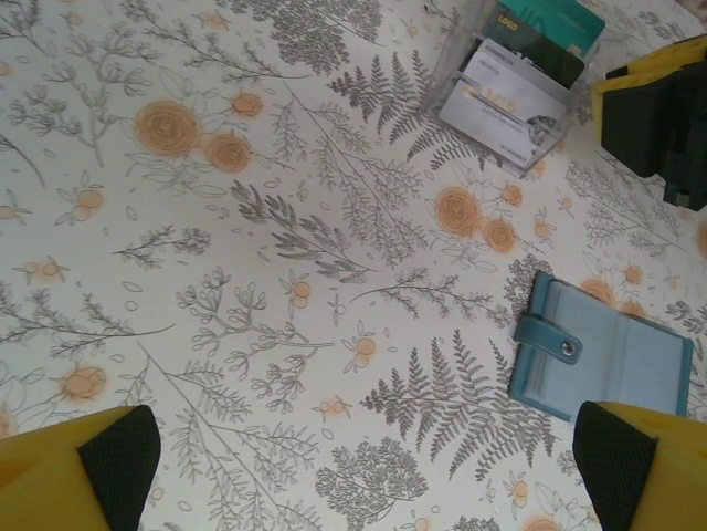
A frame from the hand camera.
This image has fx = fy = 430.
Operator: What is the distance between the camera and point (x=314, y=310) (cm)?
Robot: It's about 28.6 cm away.
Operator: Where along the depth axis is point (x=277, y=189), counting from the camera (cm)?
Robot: 29.5 cm, roughly.
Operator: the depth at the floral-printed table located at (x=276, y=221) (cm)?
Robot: 29.0 cm, roughly.
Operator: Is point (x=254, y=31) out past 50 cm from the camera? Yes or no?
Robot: No.
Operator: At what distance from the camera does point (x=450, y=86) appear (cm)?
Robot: Depth: 33.1 cm.
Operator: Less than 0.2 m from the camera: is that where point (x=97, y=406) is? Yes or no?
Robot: No.
